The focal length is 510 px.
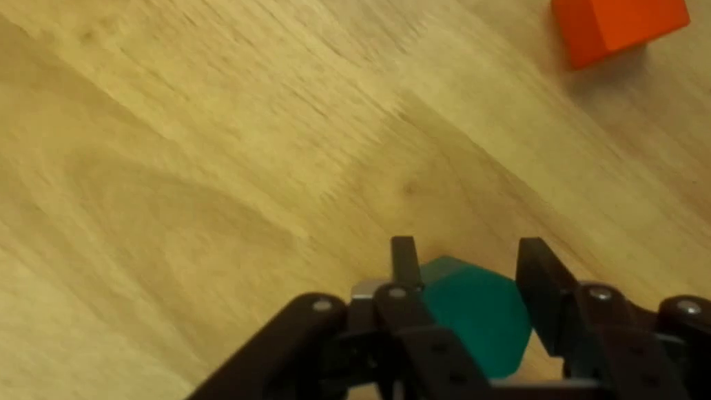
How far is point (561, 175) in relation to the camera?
20.9 cm

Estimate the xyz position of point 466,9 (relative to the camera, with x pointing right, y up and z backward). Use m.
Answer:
(0.045, 0.078, -0.206)

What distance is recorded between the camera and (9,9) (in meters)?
0.205

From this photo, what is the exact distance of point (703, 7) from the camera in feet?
0.677

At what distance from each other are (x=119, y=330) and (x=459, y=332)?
142 mm

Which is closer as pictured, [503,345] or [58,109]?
[503,345]

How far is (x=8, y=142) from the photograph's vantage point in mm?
207

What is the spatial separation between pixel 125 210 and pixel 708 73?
247 mm

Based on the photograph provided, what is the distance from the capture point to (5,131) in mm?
207

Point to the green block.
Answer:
(480, 319)

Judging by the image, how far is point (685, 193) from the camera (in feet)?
0.688

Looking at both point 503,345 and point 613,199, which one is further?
point 613,199

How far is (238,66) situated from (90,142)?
66mm

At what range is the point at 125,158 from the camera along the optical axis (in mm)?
208

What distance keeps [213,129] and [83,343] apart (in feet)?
0.339

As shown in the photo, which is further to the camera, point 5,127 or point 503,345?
point 5,127

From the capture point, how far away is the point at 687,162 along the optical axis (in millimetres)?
209

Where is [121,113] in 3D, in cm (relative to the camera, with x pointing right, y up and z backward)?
(-9.3, 3.4, -20.7)
